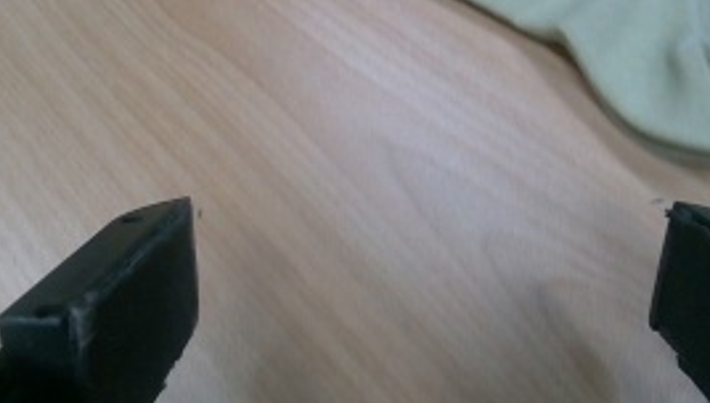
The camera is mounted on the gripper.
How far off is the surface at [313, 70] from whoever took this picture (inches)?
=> 5.9 inches
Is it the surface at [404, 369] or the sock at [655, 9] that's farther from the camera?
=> the sock at [655, 9]
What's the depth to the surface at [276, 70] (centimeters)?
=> 15.0 centimeters
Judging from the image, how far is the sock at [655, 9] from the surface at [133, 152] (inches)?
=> 5.4 inches
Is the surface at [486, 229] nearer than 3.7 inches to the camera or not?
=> no
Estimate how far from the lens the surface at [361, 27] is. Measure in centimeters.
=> 15.5 centimeters
